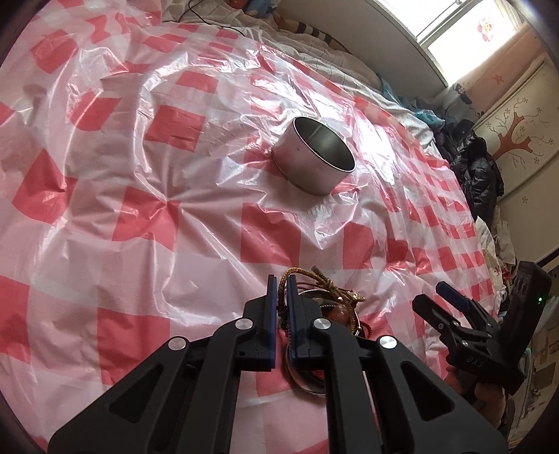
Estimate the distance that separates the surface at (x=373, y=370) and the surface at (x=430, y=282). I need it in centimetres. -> 36 centimetres
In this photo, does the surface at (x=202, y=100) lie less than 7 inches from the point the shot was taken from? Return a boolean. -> false
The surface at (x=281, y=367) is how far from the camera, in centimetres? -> 14 centimetres
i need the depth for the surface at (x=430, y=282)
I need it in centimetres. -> 32 centimetres
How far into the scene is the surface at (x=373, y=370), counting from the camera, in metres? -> 0.06 metres
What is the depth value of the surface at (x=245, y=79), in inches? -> 12 inches
